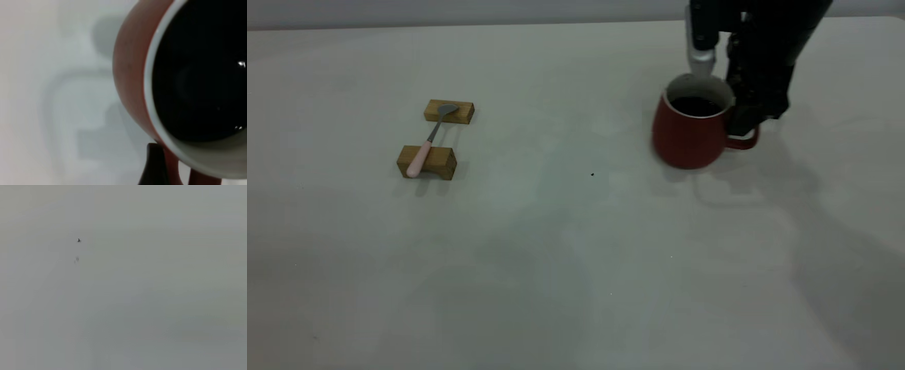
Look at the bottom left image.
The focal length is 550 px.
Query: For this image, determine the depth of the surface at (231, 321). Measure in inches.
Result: 19.8 inches
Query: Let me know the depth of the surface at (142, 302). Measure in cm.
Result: 52.2 centimeters
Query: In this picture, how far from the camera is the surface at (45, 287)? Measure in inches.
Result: 21.3 inches
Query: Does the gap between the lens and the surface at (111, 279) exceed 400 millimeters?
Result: yes
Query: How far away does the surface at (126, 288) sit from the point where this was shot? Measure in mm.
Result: 531 millimeters
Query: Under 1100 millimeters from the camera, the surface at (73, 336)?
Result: yes
